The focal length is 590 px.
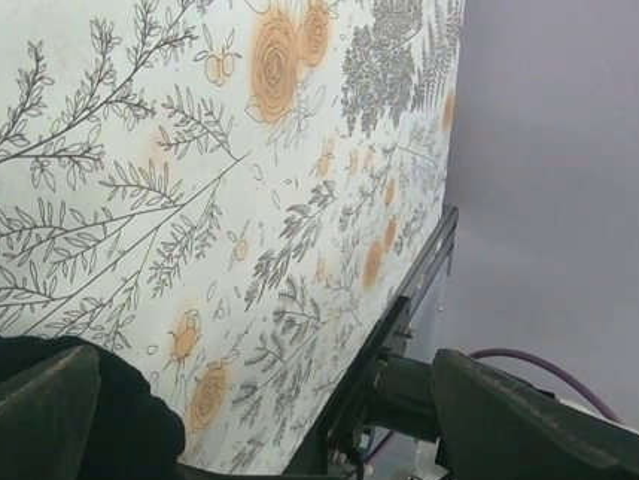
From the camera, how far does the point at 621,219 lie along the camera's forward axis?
0.635 m

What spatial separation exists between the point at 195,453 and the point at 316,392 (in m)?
0.148

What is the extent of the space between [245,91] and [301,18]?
0.056 meters

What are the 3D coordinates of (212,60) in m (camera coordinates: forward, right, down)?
(0.208, -0.038, -0.063)

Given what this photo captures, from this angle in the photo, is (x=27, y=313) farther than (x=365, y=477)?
No

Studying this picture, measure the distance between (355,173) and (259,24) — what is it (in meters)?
0.150

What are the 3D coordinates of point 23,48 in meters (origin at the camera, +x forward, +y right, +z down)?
(0.135, -0.069, -0.045)

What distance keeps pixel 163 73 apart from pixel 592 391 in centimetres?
71.2

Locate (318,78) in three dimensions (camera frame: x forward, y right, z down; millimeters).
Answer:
(293, -1, -78)

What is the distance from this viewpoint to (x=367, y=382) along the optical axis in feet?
1.510

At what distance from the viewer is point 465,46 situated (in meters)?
0.614

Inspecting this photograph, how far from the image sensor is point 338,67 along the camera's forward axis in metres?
0.315

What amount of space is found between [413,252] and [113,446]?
45.0 cm

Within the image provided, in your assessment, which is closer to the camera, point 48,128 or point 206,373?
point 48,128

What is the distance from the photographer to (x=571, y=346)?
2.372ft

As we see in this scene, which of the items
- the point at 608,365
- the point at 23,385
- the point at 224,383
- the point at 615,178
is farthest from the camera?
the point at 608,365

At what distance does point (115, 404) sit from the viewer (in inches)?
5.98

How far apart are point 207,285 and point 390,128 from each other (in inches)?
9.16

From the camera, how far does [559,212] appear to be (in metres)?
0.658

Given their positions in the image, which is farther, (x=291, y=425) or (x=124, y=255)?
(x=291, y=425)

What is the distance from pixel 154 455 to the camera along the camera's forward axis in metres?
0.152

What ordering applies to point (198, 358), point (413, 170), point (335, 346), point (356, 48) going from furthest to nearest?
point (413, 170)
point (335, 346)
point (356, 48)
point (198, 358)

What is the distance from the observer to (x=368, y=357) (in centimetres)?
47.4
